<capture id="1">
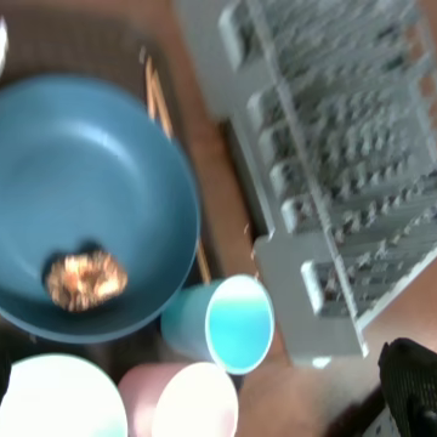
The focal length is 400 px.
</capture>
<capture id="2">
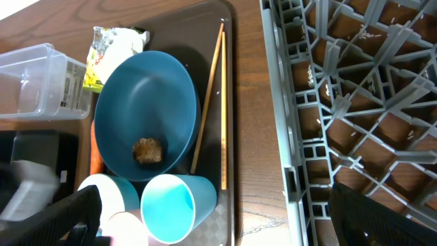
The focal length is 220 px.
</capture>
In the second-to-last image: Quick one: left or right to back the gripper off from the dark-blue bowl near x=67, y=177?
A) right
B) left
A
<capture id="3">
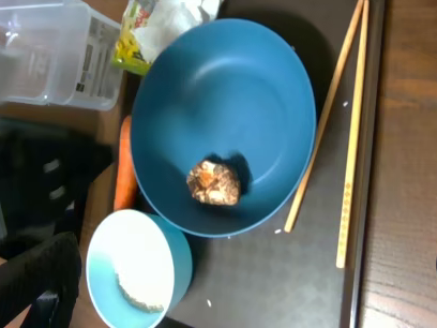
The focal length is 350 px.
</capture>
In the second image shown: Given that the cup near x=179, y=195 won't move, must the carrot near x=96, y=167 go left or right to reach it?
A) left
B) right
B
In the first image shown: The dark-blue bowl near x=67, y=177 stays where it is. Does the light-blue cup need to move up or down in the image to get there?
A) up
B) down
A
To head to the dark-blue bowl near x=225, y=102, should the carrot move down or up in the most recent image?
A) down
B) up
B
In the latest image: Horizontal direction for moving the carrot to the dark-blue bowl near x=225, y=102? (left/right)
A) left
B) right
B
